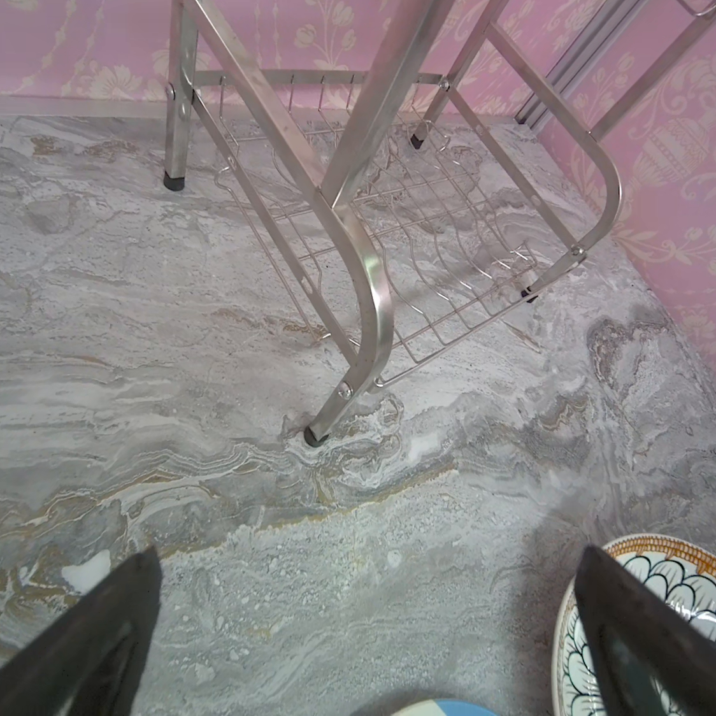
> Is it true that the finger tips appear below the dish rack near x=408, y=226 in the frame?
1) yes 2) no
1) yes
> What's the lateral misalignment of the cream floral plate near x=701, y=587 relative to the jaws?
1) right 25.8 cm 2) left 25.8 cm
1) right 25.8 cm
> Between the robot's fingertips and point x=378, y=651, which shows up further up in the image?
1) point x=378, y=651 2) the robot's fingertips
2) the robot's fingertips
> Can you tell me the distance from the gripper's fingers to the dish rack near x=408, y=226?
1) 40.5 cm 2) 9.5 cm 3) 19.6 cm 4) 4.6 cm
1) 40.5 cm
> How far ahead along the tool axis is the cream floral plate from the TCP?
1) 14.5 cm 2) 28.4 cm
1) 14.5 cm
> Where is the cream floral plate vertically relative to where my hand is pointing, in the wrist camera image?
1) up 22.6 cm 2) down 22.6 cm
2) down 22.6 cm
